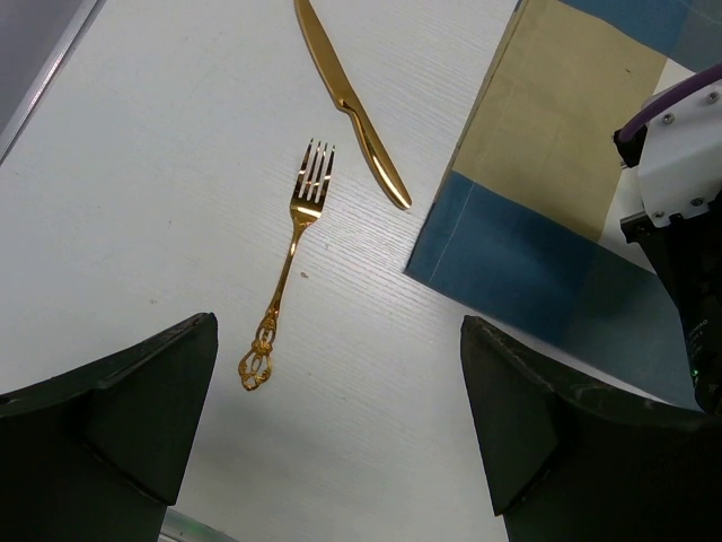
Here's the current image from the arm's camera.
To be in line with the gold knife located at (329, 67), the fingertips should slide 0.016 metres to the left.
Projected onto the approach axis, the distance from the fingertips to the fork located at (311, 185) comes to 0.208 metres.
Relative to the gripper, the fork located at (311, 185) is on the left.
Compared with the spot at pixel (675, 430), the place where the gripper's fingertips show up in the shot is higher.
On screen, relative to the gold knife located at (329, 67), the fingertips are lower.
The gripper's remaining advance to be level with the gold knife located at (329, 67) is 0.292 metres.
